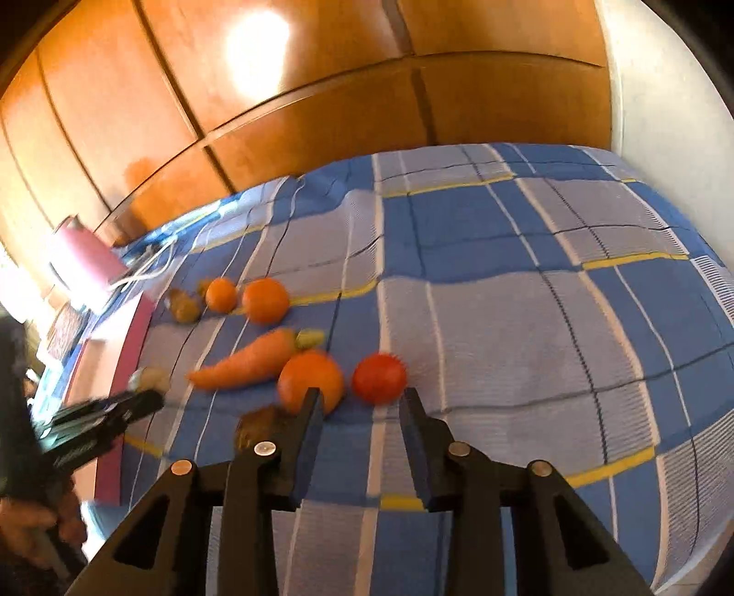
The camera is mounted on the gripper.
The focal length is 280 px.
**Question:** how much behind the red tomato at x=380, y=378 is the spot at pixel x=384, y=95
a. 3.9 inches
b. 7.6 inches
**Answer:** b.

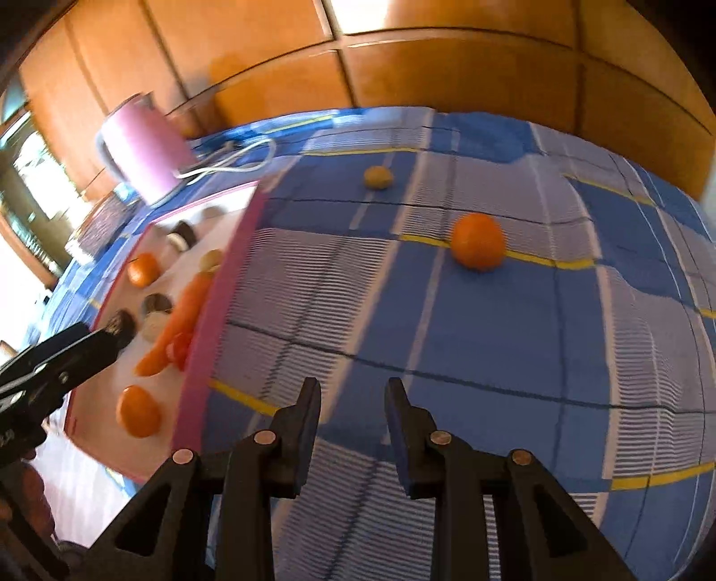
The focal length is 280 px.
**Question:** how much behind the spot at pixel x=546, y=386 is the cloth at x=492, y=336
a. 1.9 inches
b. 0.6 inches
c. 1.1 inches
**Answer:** c.

